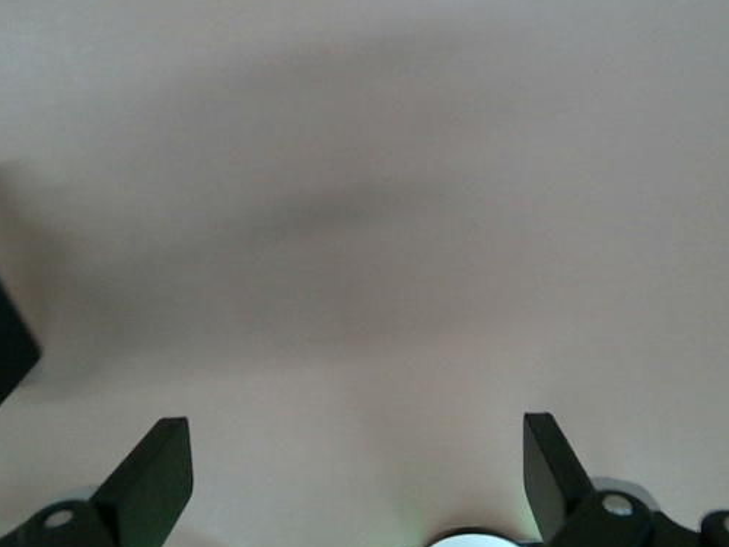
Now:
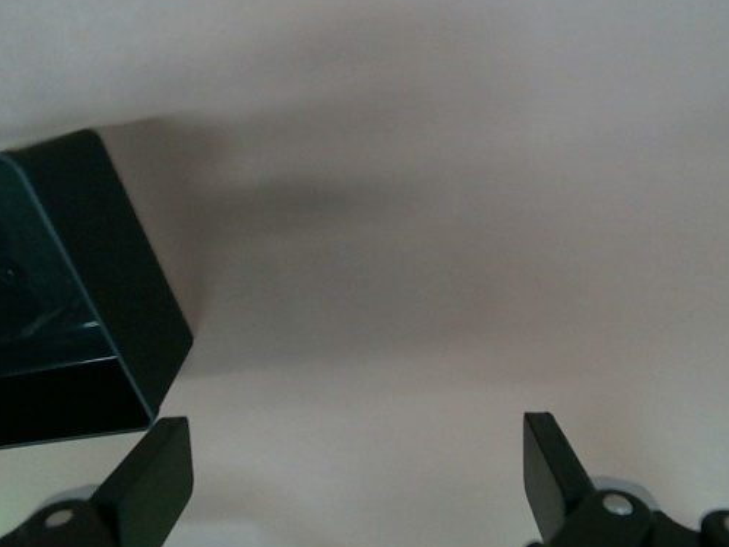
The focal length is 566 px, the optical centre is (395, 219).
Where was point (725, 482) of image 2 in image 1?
[499, 461]
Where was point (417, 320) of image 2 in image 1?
[221, 329]
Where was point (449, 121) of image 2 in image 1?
[217, 166]
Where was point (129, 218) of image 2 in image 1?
out of view
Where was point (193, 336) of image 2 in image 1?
[40, 348]
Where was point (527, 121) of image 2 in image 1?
[277, 164]
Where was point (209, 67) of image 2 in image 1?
[22, 126]
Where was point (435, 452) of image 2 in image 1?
[256, 444]
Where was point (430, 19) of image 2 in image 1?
[189, 86]
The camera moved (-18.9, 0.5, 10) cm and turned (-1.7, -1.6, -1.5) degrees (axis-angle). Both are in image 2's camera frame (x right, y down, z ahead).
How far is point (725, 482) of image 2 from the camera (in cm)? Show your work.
In image 1: (499, 461)
Lens distortion: small
With the camera's turn undone = (499, 461) rotated by (1.7, 1.6, 1.5) degrees = (508, 445)
Disparity in x = 508 - 725 = -217 px
Pixels from centre = 508 - 395 = 113 px
Depth = (focal length × move right - pixels from centre × move ahead) / disparity = (566 × (-18.9) - 113 × 10) / (-217) = (-10697.4 - 1130) / (-217) = -11827.4 / (-217) = 54.5 cm
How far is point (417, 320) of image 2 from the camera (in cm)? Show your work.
In image 1: (221, 329)
Lens distortion: small
With the camera's turn undone = (221, 329) rotated by (1.7, 1.6, 1.5) degrees = (236, 307)
Disparity in x = 236 - 417 = -181 px
Pixels from centre = 236 - 395 = -159 px
Depth = (focal length × move right - pixels from centre × move ahead) / disparity = (566 × (-18.9) - (-159) × 10) / (-181) = (-10697.4 - (-1590)) / (-181) = -9107.4 / (-181) = 50.3 cm
